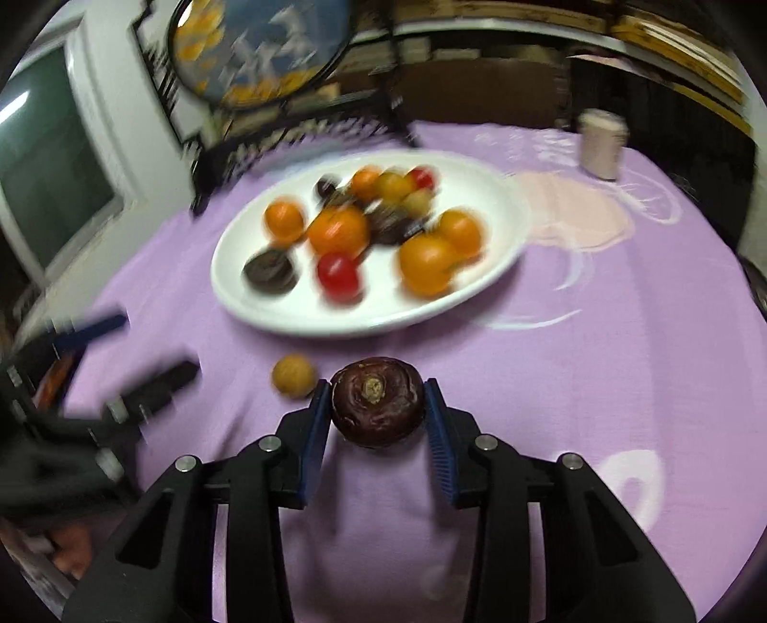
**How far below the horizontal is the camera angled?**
Approximately 48°.

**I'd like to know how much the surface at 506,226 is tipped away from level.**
Approximately 48°.

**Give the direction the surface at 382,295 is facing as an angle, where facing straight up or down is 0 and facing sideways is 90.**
Approximately 3°.

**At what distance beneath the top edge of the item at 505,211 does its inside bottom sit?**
Approximately 0.029 m.

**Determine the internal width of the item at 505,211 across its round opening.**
Approximately 0.248 m.

